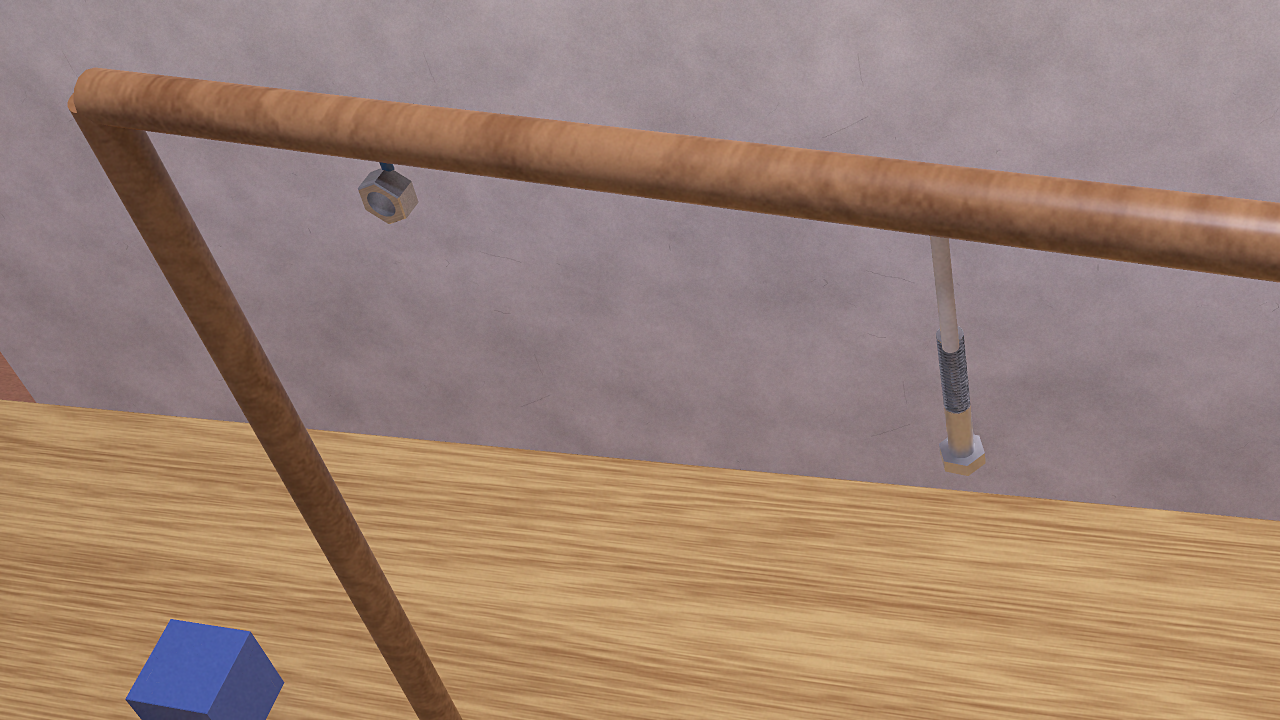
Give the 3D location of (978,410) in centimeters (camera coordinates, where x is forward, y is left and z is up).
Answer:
(94.7, -19.7, -2.9)

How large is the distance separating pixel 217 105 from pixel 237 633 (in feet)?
1.39

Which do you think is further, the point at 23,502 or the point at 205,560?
the point at 23,502

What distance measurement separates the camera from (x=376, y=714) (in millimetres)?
701

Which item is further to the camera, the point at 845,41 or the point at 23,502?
the point at 23,502

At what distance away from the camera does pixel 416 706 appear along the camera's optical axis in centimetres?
49.5

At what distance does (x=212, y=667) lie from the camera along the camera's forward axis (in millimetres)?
684

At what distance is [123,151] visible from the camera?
34.1cm

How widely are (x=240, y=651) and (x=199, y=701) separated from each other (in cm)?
2.7

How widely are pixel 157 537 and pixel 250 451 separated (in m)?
0.06

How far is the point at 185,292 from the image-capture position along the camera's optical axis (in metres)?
0.37

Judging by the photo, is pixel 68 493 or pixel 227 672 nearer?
pixel 227 672

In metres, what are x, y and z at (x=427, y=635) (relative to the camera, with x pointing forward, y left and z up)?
(0.724, 0.095, -0.123)

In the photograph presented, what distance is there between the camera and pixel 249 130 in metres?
0.31

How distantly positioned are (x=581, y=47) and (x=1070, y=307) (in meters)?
0.29

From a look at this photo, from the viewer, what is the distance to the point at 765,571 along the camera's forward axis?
71.0 cm

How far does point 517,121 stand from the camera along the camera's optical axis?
291 mm

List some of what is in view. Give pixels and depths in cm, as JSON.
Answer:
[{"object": "bolt", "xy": [958, 416], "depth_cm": 29.9}, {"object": "nut", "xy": [388, 195], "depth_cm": 31.2}]
